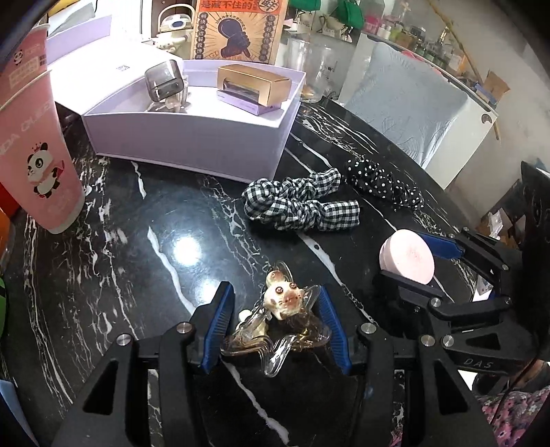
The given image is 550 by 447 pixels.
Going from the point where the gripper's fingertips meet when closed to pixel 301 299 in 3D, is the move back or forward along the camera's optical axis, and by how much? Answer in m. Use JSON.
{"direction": "back", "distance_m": 0.025}

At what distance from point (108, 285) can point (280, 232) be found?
0.443 feet

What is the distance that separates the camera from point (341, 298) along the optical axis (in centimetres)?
9.9

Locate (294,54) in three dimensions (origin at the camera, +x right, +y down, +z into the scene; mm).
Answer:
(30, -275, 238)

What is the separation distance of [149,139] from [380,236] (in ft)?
0.742

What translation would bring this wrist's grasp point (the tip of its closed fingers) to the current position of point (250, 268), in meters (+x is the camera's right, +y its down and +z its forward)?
(-0.015, -0.011, 0.008)

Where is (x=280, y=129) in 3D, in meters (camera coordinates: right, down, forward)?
(0.004, -0.077, 0.144)

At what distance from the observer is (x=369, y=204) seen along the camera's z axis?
0.191 meters

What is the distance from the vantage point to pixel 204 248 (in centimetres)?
14.0

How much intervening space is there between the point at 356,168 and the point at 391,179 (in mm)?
38

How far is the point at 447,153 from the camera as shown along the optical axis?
3.400ft

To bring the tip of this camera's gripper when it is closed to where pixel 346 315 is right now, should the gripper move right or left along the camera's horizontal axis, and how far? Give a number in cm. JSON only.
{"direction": "right", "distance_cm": 3.3}

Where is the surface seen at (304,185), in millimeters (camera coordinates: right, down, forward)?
(24, -37, 161)

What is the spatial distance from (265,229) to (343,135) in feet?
0.656

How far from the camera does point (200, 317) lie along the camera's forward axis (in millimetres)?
84

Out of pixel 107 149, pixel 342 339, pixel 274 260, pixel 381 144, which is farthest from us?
pixel 381 144

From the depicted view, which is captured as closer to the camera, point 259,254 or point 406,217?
point 259,254

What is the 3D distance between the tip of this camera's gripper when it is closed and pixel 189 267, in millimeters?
57

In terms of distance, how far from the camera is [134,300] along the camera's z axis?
111 mm

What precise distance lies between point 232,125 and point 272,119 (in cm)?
13.4

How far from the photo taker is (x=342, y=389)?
0.331 feet

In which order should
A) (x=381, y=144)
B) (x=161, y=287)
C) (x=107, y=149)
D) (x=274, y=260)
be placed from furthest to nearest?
(x=381, y=144), (x=107, y=149), (x=274, y=260), (x=161, y=287)

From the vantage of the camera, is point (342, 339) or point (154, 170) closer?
point (342, 339)

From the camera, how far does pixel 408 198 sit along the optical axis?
18.4 cm

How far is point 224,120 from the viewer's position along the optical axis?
0.431 feet

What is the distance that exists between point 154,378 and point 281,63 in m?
0.471
